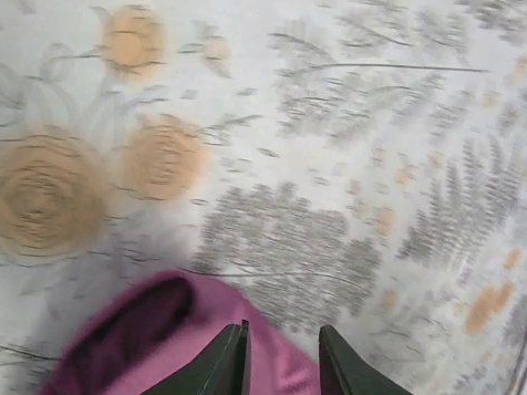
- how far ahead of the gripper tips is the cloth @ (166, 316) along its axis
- The cloth @ (166, 316): 31 mm.
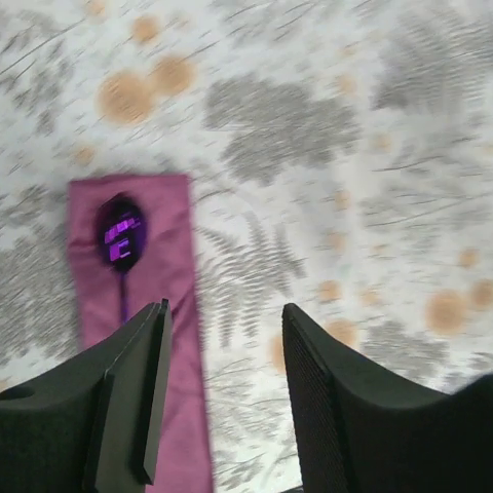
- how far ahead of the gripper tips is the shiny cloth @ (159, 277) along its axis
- The shiny cloth @ (159, 277): 113 mm.
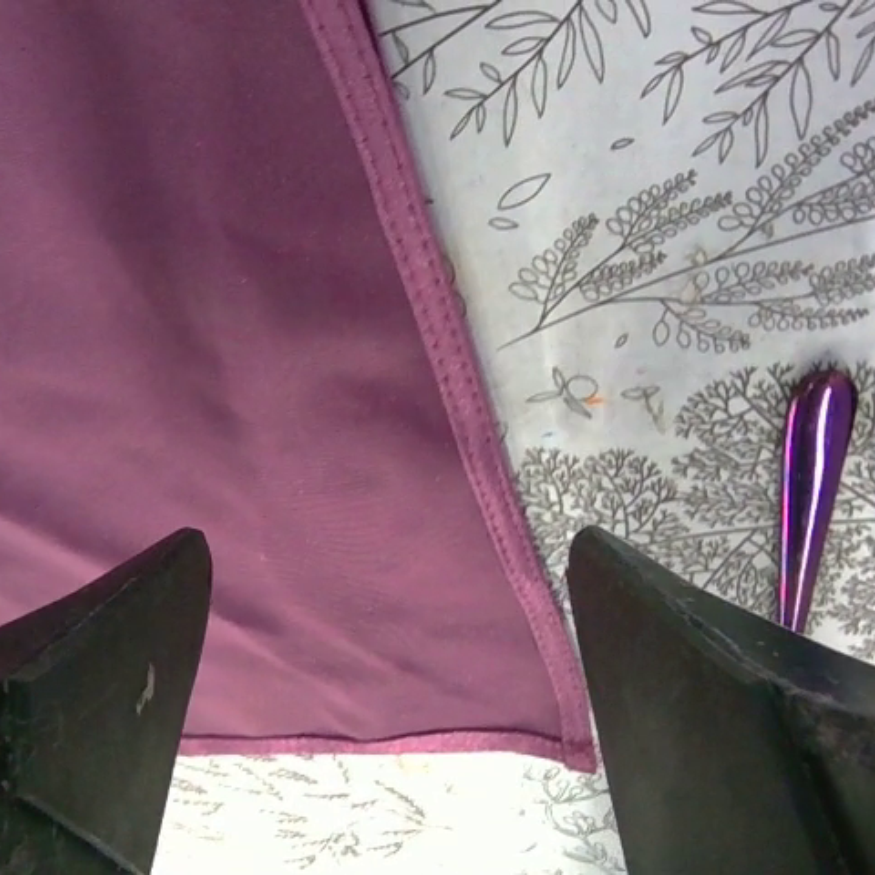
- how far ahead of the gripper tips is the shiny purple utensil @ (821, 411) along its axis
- The shiny purple utensil @ (821, 411): 13 mm.
